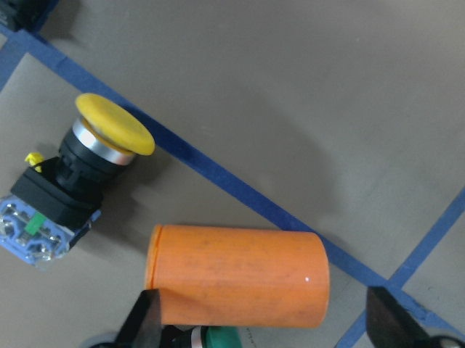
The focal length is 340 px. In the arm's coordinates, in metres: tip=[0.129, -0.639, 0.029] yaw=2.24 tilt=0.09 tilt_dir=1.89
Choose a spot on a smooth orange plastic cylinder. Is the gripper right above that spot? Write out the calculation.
Smooth orange plastic cylinder: at (236, 275)
Going straight down, the gripper lands at: (260, 295)
Offset right in the picture ≈ -0.012 m
Offset up in the picture ≈ 0.016 m
Picture right, in the arm's axes = (cos(yaw), sin(yaw)) = (cos(2.24), sin(2.24)) = (-0.620, 0.784)
Picture up, in the arm's axes = (-sin(yaw), cos(yaw)) = (-0.784, -0.620)
Move = offset right × picture right + offset up × picture up = -0.012 × (-0.620, 0.784) + 0.016 × (-0.784, -0.620) = (-0.005, -0.019) m
Goal = tip + move = (0.129, -0.639) + (-0.005, -0.019) = (0.124, -0.658) m
Distance to move = √((-0.005)² + (-0.019)²) = 0.01965 m
Lined up (within 0.02 m)? 0.01965 < 0.02, so yes
